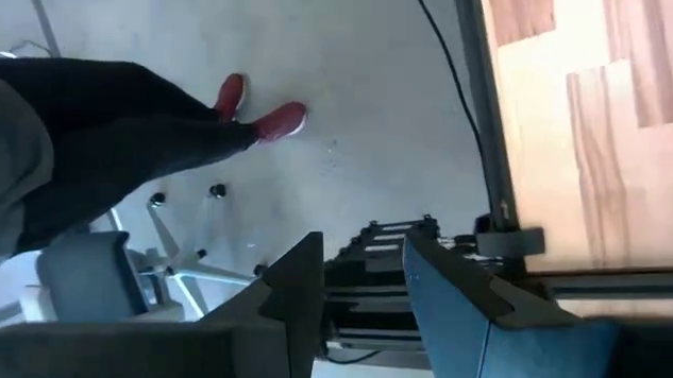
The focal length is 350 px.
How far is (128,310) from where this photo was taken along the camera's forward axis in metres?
1.040

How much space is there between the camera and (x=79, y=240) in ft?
3.579

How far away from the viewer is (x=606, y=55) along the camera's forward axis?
0.903 feet

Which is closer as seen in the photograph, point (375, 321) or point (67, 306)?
point (375, 321)

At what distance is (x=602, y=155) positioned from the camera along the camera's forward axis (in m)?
0.291

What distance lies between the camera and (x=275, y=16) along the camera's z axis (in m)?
1.213

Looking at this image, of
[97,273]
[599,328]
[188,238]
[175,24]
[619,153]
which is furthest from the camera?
[188,238]

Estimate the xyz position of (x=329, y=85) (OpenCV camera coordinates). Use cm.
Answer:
(-2.6, -35.6, 118.5)

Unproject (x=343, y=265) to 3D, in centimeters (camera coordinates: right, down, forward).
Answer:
(0.9, 9.6, 43.0)

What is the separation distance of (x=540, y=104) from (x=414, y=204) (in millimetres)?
867

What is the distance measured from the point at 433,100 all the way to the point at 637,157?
815mm

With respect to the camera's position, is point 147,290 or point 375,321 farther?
point 147,290

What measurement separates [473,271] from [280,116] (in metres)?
1.179

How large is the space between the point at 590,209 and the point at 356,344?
29.8 centimetres

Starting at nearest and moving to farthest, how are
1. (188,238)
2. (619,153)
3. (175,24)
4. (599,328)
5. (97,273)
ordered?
(599,328), (619,153), (97,273), (175,24), (188,238)

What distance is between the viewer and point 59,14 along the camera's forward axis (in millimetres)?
1706

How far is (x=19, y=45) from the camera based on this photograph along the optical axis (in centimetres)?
187.3

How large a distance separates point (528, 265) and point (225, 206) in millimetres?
1350

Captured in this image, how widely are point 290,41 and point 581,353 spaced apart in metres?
1.303

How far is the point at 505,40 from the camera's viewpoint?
0.987ft

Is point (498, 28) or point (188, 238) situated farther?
point (188, 238)

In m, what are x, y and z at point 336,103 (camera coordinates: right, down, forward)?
(-0.001, -0.295, 1.188)

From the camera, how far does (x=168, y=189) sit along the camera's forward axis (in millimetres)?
1636
